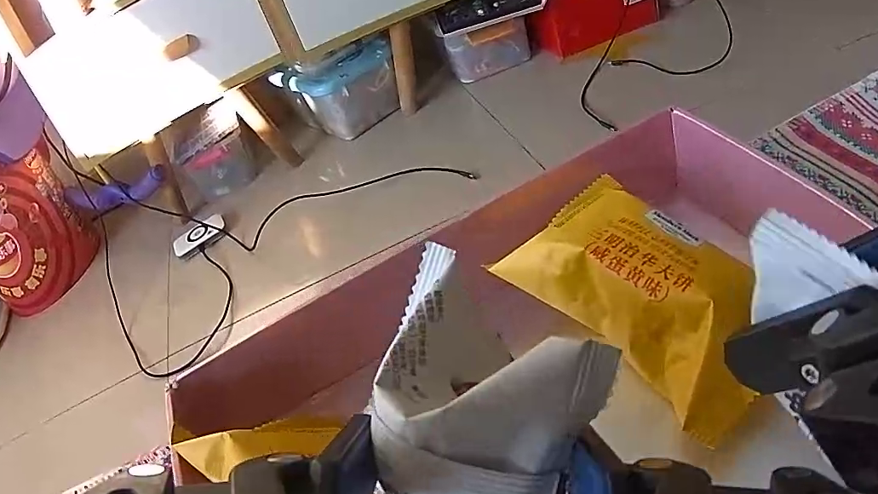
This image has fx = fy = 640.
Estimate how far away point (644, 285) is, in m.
0.20
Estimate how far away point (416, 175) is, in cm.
95.4
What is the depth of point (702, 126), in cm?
25.2
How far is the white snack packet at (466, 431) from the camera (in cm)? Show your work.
Physical size: about 4.3 cm
Edge pixels: (373, 394), (563, 470)
Apparent size = sqrt((563 - 373)^2 + (470 - 394)^2) = 205 px
Distance = focal length * physical size / apparent size = 640 * 4.3 / 205 = 13.4 cm
